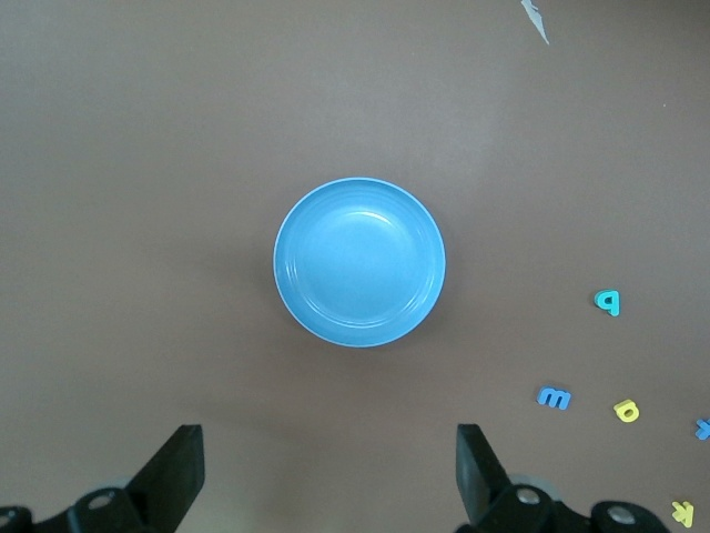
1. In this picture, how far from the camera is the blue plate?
About 51.0 cm
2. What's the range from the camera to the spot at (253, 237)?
About 51.7 cm
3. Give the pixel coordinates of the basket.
I'd need a view that shows the basket, and this one doesn't.
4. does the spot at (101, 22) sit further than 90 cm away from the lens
No
